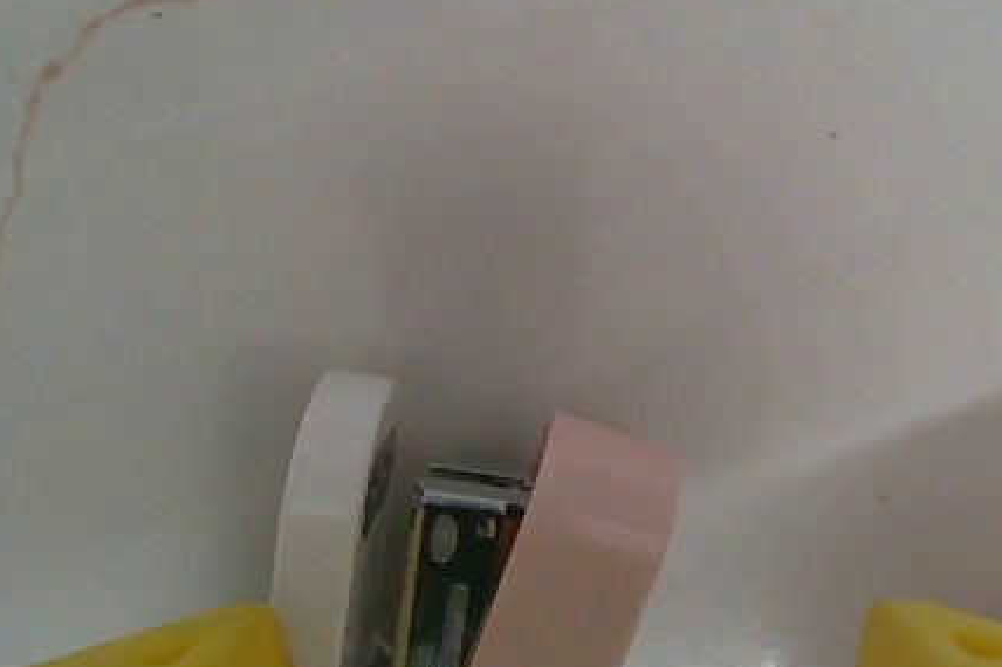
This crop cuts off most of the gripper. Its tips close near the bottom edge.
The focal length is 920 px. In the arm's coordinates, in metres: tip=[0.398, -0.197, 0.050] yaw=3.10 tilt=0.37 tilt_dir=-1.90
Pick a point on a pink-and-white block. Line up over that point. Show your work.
Pink-and-white block: at (591, 546)
Where the gripper would land: (570, 643)
Error right in the picture ≈ 0.002 m
Error up in the picture ≈ 0.011 m
Picture right, in the arm's axes = (cos(yaw), sin(yaw)) = (cos(3.10), sin(3.10)) = (-0.999, 0.042)
Picture up, in the arm's axes = (-sin(yaw), cos(yaw)) = (-0.042, -0.999)
Move = error right × picture right + error up × picture up = 0.002 × (-0.999, 0.042) + 0.011 × (-0.042, -0.999) = (-0.002, -0.011) m
Goal = tip + move = (0.398, -0.197) + (-0.002, -0.011) = (0.396, -0.208) m
Length of the move = √((-0.002)² + (-0.011)²) = 0.011 m
Lined up to begin with (within 0.02 m)? 0.011 < 0.02, so yes
